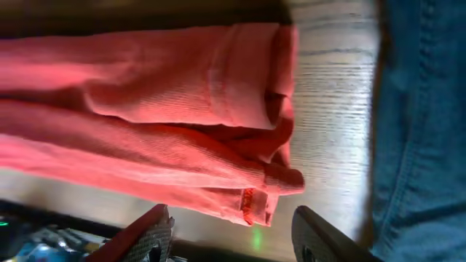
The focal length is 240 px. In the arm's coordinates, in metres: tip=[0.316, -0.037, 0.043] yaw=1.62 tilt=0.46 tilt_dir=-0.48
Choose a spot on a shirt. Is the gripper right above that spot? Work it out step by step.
Shirt: at (145, 94)
Spot straight below the gripper: (241, 177)
Gap right in the picture ≈ -0.041 m
Gap up in the picture ≈ 0.034 m
Picture right, in the arm's axes = (cos(yaw), sin(yaw)) = (cos(1.62), sin(1.62)) = (-0.049, 0.999)
Picture up, in the arm's axes = (-sin(yaw), cos(yaw)) = (-0.999, -0.049)
Move = gap right · picture right + gap up · picture up = -0.041 · (-0.049, 0.999) + 0.034 · (-0.999, -0.049) = (-0.032, -0.043) m
Target = tip + move = (0.316, -0.037) + (-0.032, -0.043) = (0.284, -0.080) m
Length of the move = √((-0.032)² + (-0.043)²) = 0.054 m
Lined up (within 0.02 m)? 0.054 ≥ 0.02, so no
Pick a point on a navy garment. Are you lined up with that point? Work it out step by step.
Navy garment: at (421, 131)
Spot straight below the gripper: (241, 177)
Gap right in the picture ≈ 0.061 m
Gap up in the picture ≈ 0.033 m
Picture right, in the arm's axes = (cos(yaw), sin(yaw)) = (cos(1.62), sin(1.62)) = (-0.049, 0.999)
Picture up, in the arm's axes = (-sin(yaw), cos(yaw)) = (-0.999, -0.049)
Move = gap right · picture right + gap up · picture up = 0.061 · (-0.049, 0.999) + 0.033 · (-0.999, -0.049) = (-0.036, 0.059) m
Target = tip + move = (0.316, -0.037) + (-0.036, 0.059) = (0.280, 0.022) m
Length of the move = √((-0.036)² + 0.059²) = 0.069 m
Lined up (within 0.02 m)? 0.069 ≥ 0.02, so no
